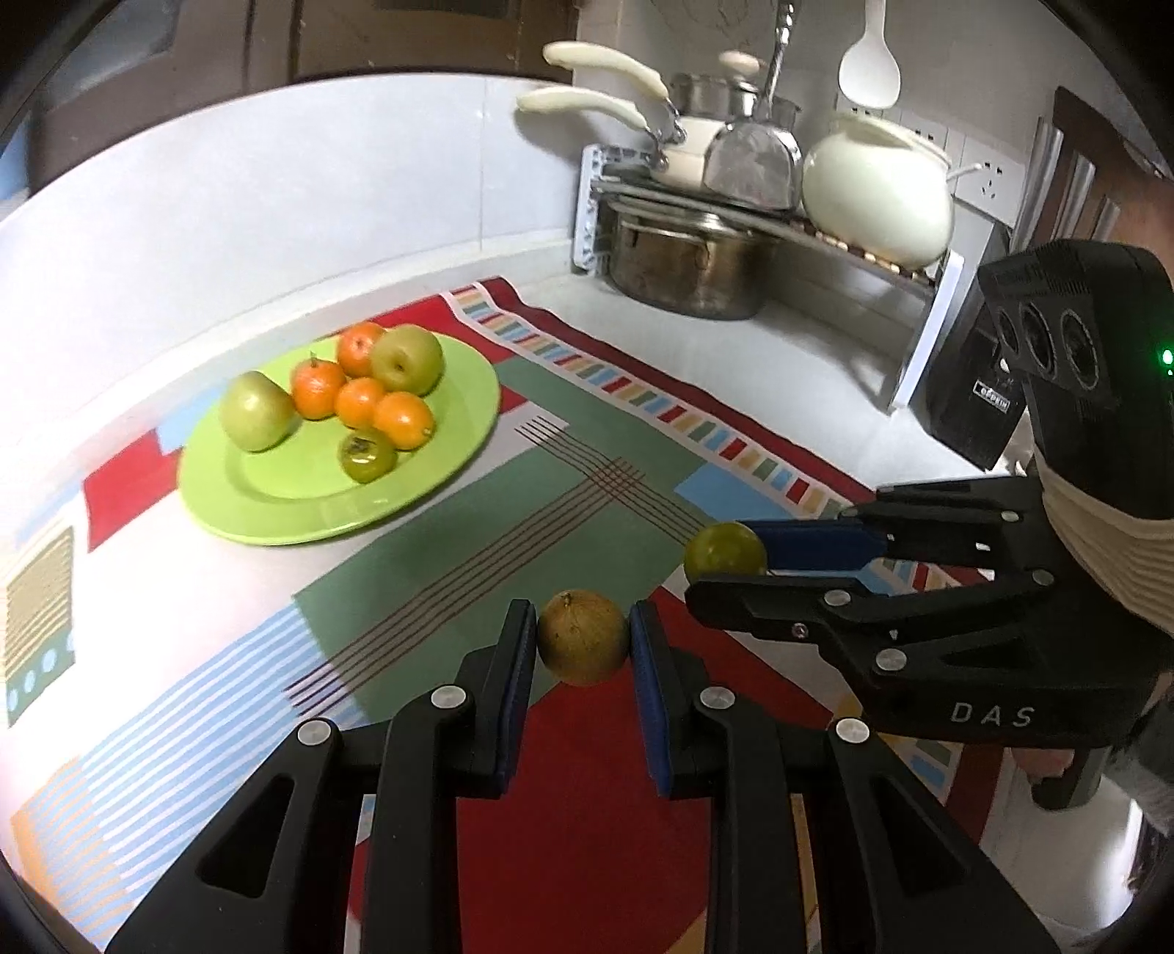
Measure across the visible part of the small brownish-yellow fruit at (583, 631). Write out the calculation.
Real span: about 2.7 cm
Edge pixels: (583, 589), (583, 687)
Span in pixels = 687 - 589 = 98 px
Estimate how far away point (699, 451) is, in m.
0.274
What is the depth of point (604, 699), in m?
0.161
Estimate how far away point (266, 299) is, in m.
0.281
